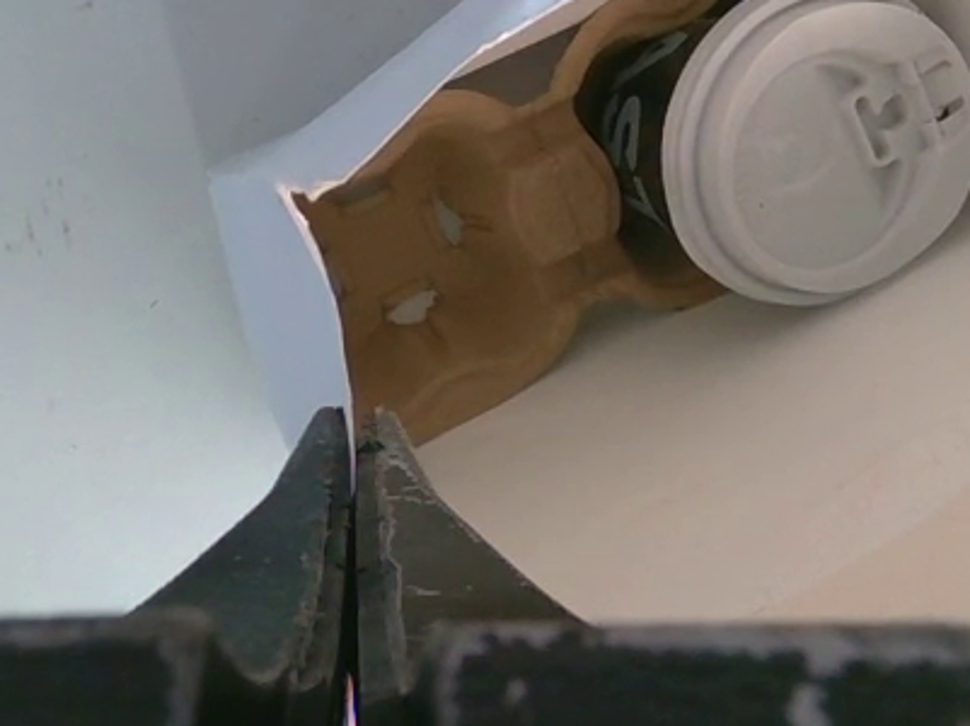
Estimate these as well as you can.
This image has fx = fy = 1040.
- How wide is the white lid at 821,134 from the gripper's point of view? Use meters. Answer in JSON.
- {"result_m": 0.088}
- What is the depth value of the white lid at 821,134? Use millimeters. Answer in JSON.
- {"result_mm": 282}
